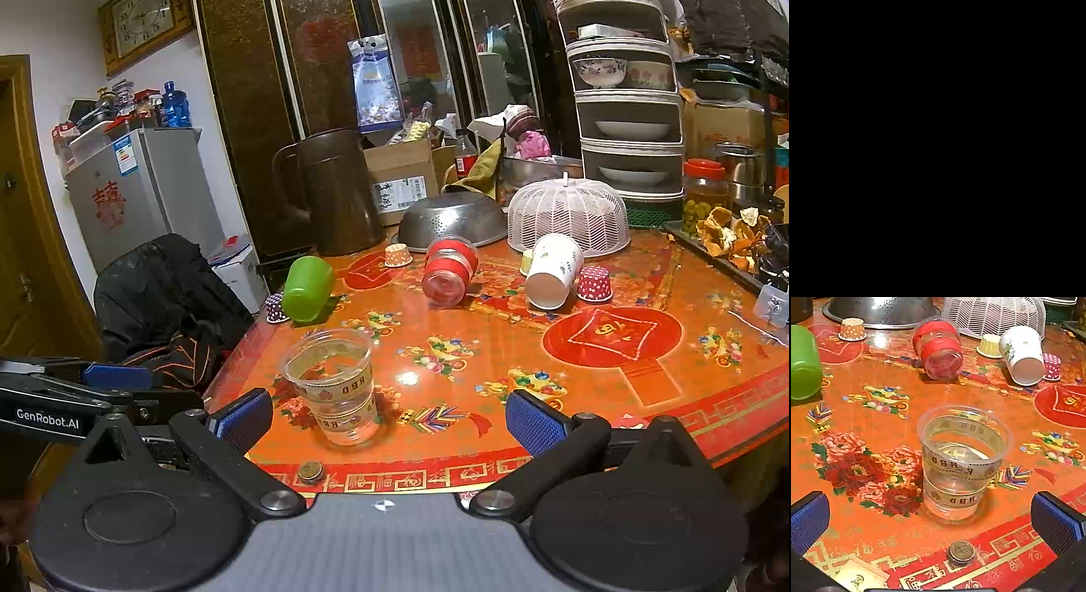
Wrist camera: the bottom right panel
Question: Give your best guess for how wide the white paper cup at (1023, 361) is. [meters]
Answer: 0.060

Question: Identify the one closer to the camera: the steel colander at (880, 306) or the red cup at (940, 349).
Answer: red cup

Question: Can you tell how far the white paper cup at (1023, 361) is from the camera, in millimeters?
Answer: 475

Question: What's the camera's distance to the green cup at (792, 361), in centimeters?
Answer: 37.0

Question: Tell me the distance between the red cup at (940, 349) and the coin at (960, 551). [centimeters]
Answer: 27.7

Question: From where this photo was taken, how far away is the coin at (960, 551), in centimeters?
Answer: 25.3

